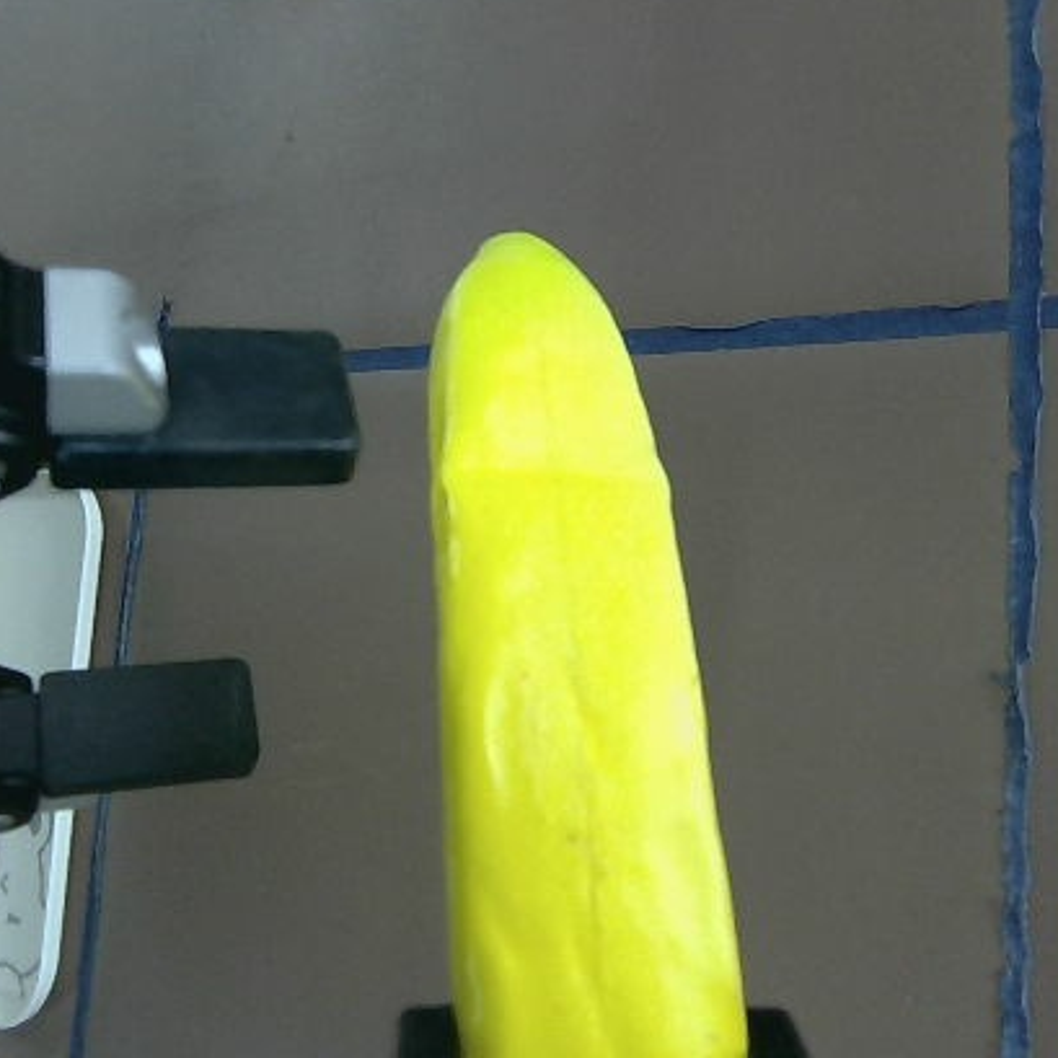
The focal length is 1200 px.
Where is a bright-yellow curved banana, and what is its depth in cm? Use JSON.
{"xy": [591, 888], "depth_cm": 11.8}
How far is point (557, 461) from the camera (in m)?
0.14
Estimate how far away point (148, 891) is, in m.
0.54
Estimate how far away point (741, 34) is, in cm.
43.3
